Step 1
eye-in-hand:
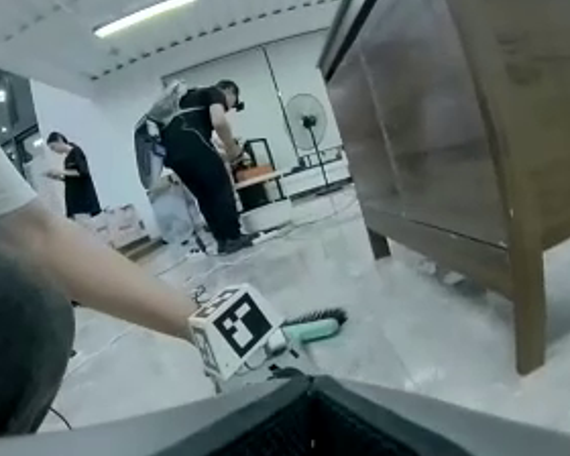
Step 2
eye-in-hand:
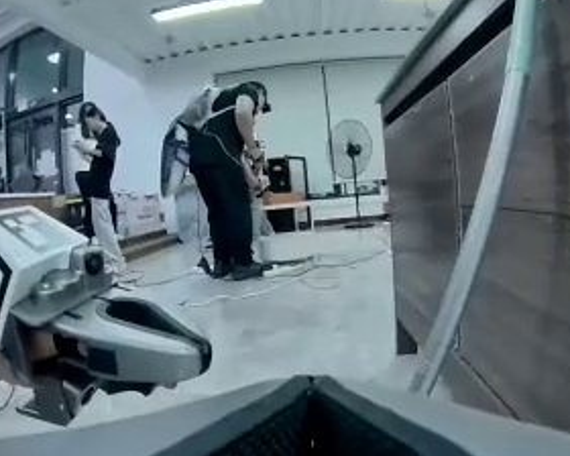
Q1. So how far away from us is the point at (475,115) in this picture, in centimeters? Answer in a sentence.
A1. Along the camera's viewing axis, the point at (475,115) is 35.6 cm out.

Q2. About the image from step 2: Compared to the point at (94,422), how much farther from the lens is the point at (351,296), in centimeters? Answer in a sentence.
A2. The point at (351,296) is more remote from the camera than the point at (94,422) by 78.4 cm.

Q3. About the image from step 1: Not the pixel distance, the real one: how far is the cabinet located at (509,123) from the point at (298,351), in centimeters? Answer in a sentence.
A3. From the cabinet located at (509,123) to the point at (298,351) it is 40.0 cm.

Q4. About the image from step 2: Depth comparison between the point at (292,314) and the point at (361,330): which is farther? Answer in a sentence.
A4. Of the point at (292,314) and the point at (361,330), the camera is farther from the point at (292,314).

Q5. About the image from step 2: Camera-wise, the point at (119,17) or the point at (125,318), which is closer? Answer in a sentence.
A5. When the point at (119,17) and the point at (125,318) are compared by distance to the camera, the closer is the point at (125,318).

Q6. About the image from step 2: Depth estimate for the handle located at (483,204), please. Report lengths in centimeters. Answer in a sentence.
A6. In camera coordinates, the handle located at (483,204) has a depth of 20.8 cm.

